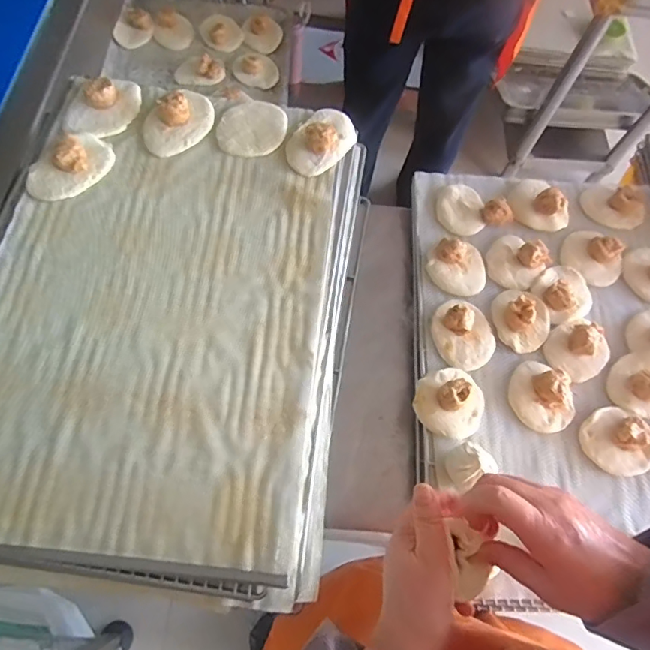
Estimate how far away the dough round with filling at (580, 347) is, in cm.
64.5
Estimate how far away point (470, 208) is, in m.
0.71
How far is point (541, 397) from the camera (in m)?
0.60
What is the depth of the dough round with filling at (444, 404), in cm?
60.6
